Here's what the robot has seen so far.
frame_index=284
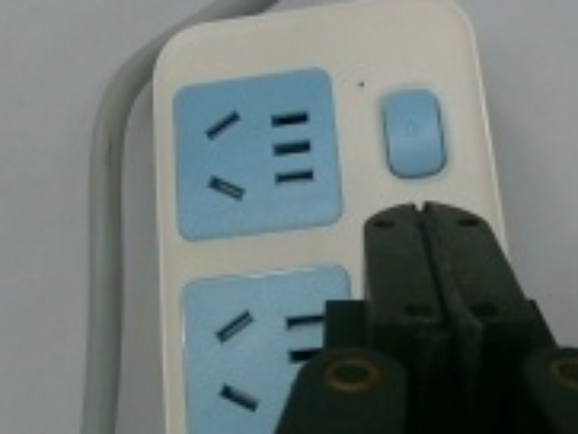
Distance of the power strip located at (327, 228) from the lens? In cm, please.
About 14.0 centimetres from the camera.

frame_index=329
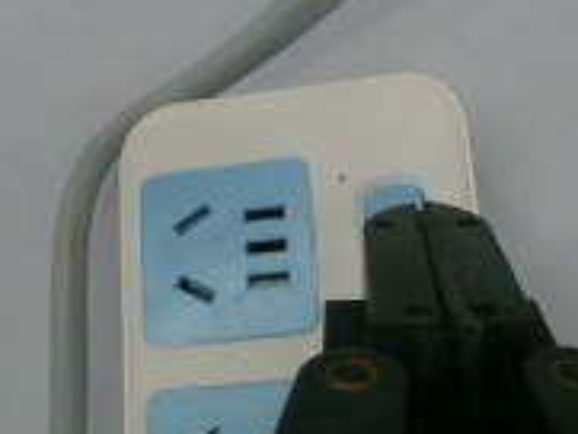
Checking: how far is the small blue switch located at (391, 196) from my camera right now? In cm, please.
Estimated at 13.2 centimetres.

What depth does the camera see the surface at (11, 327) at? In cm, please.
The surface at (11, 327) sits about 17.5 centimetres away.

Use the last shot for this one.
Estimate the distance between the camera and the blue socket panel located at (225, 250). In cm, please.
I'd say 13.6 centimetres.

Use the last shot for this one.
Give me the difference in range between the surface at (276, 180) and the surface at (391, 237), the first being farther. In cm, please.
Estimated 4.1 centimetres.

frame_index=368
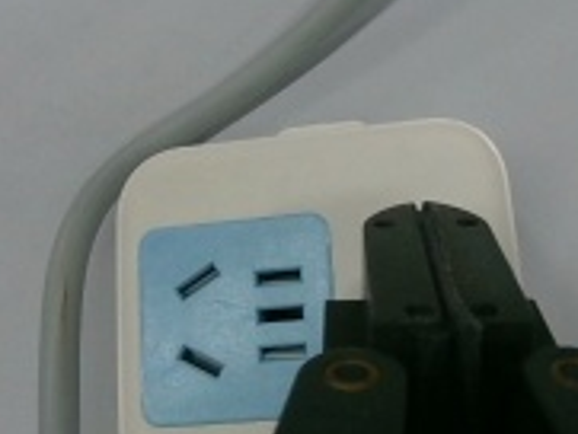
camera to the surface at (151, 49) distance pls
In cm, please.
Looks like 17.0 centimetres.

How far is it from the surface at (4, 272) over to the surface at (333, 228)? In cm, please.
It's about 8.6 centimetres.

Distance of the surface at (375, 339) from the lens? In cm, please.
Its depth is about 7.9 centimetres.

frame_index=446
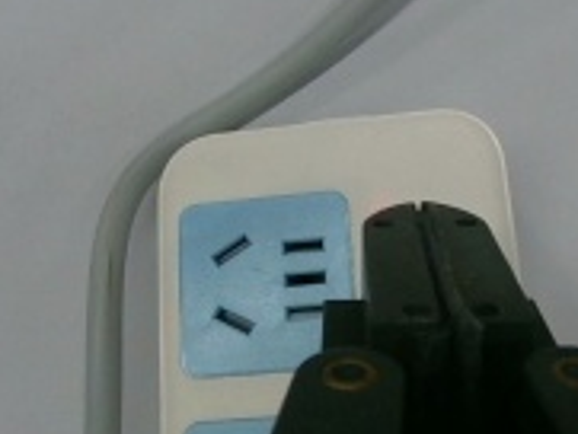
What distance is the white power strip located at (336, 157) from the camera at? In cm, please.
Around 14.0 centimetres.

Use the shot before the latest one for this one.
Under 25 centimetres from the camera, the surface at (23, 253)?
Yes

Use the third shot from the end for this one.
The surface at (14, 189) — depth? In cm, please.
It's about 18.3 centimetres away.

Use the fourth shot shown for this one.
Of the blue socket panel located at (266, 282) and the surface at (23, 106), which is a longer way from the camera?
Probably the surface at (23, 106).

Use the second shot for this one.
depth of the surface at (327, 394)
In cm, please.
Close to 6.9 centimetres.

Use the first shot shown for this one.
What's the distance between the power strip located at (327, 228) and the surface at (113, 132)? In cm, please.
roughly 6.0 centimetres

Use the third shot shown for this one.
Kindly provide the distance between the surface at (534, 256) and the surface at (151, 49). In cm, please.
The distance is about 10.1 centimetres.

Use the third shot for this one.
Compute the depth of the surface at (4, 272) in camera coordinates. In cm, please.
16.5 centimetres or so.

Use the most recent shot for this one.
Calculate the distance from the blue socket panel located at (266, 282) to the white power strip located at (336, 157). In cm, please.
Around 2.9 centimetres.

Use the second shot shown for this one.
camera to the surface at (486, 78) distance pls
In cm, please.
Somewhere near 16.5 centimetres.

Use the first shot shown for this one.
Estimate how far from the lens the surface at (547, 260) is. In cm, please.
Looks like 15.9 centimetres.

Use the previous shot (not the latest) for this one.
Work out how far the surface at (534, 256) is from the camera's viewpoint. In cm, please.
Depth: 14.1 centimetres.

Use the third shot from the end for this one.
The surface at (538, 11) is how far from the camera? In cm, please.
16.6 centimetres from the camera.

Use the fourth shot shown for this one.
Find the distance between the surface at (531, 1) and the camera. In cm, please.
Looks like 17.1 centimetres.

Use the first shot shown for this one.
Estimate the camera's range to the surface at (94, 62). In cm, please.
About 19.4 centimetres.

